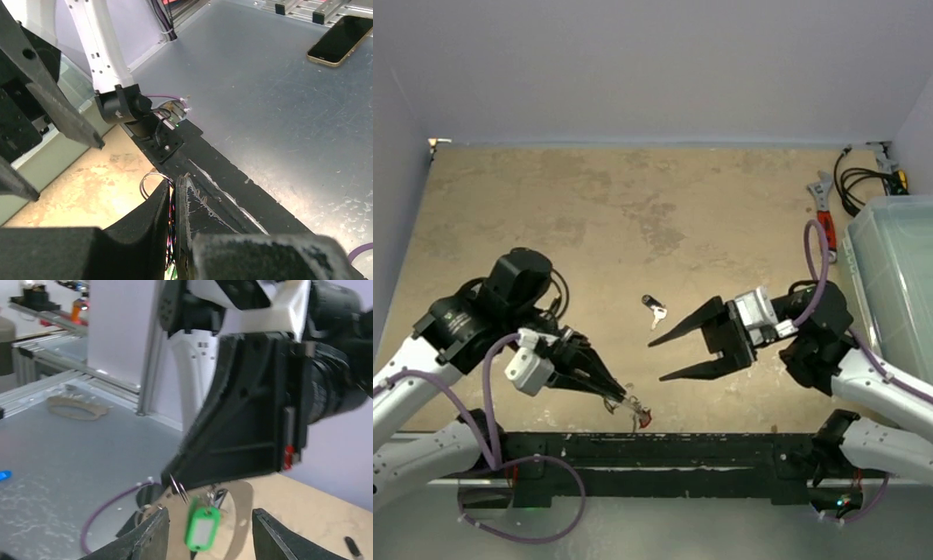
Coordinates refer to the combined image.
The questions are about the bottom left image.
### How far must you still advance to be level with the green-tagged key seen at (203,528)?
Looking down the gripper's axis, the fingertips are behind the green-tagged key seen at (203,528) by 36 millimetres.

### Could you tell me how far to the left or right the green-tagged key seen at (203,528) is from the fingers?
Lining my fingers up with the green-tagged key seen at (203,528) takes a sideways move of 8 millimetres left.

